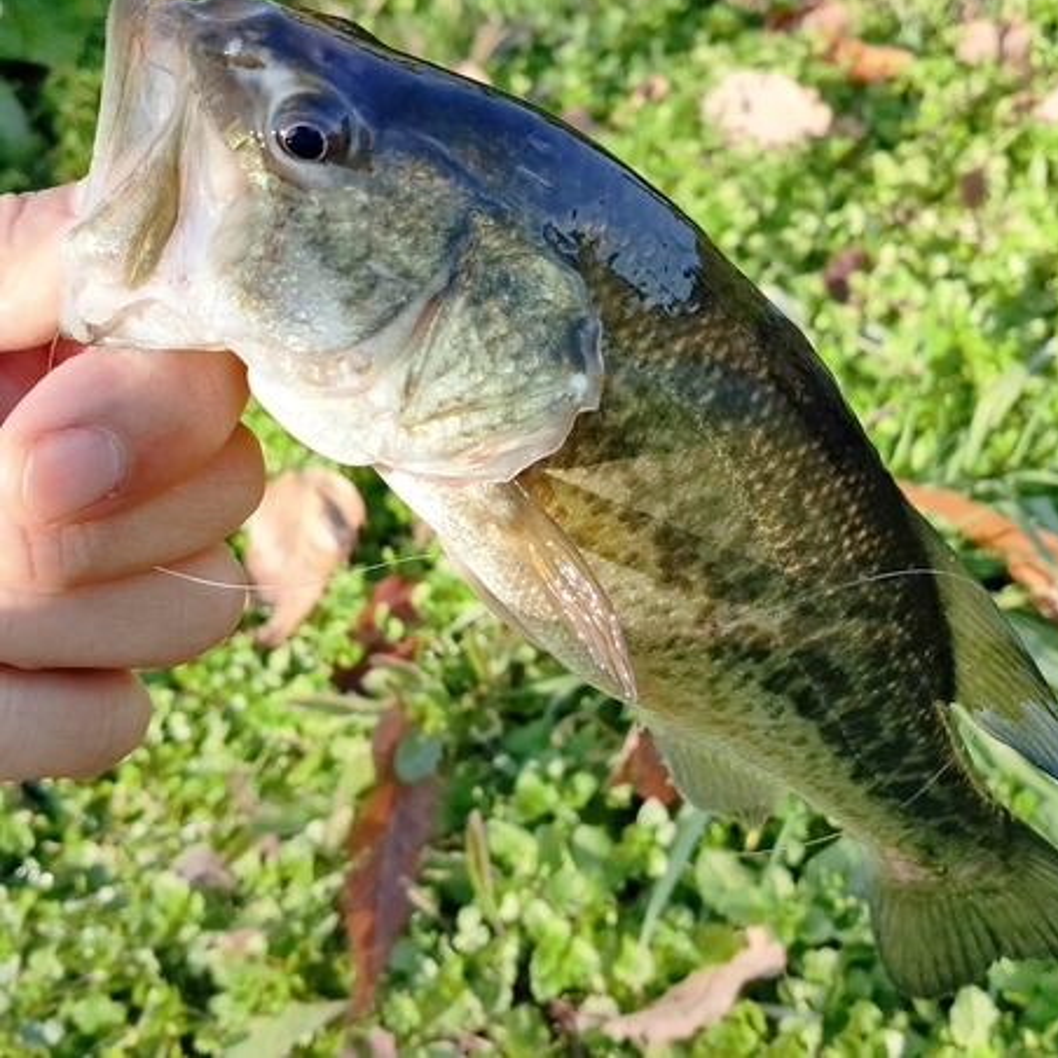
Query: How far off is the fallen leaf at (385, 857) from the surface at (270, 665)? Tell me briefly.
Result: 0.081 m
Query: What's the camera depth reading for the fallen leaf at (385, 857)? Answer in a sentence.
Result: The fallen leaf at (385, 857) sits about 0.456 m away.
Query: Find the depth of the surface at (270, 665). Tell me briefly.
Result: 0.512 m or so.
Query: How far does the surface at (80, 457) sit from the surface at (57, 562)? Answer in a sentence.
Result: I get 0.030 m.
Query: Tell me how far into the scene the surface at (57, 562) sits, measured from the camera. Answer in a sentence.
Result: It's about 0.307 m away.
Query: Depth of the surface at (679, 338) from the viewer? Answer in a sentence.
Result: It's 0.292 m away.
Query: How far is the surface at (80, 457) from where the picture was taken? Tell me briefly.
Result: Approximately 0.285 m.
